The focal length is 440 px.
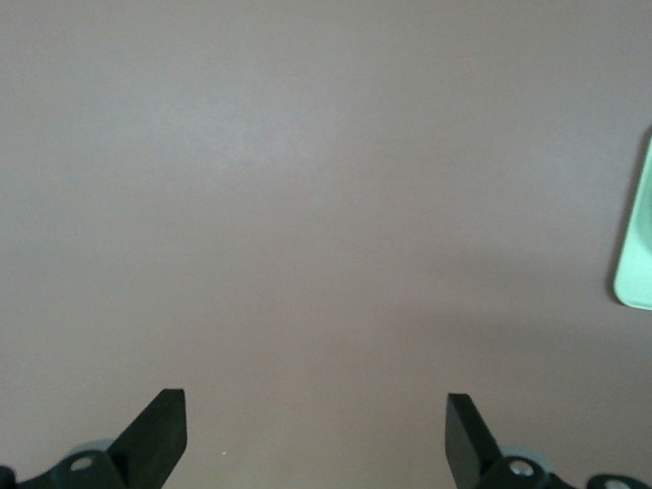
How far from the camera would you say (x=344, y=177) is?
63.5 cm

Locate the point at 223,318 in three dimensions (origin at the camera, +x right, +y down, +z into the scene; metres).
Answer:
(-0.154, 0.113, 0.675)

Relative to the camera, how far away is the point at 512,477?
0.324 feet

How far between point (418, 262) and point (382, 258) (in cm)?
5.3

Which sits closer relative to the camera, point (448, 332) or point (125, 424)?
point (448, 332)

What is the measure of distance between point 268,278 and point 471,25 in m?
0.455

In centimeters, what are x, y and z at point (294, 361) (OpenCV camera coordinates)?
(-4.7, 17.9, 67.3)

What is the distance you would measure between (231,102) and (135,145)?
0.158 m

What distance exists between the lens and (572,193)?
0.608m

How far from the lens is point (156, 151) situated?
655mm

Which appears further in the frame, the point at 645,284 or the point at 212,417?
the point at 212,417

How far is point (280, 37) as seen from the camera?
0.621 m

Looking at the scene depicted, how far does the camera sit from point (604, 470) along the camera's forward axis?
2.128 ft

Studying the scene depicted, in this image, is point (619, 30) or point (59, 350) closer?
point (619, 30)

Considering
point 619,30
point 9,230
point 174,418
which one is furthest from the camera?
point 9,230

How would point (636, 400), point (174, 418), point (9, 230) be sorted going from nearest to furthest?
point (174, 418)
point (636, 400)
point (9, 230)

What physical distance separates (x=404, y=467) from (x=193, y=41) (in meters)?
0.708

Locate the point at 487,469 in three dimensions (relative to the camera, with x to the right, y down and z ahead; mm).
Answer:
(41, 57, 109)

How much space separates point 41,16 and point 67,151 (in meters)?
0.189

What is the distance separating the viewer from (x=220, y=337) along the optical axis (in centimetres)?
68.0

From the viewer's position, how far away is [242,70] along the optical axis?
631 millimetres

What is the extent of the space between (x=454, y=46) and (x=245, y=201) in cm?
36.4

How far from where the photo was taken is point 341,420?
26.68 inches
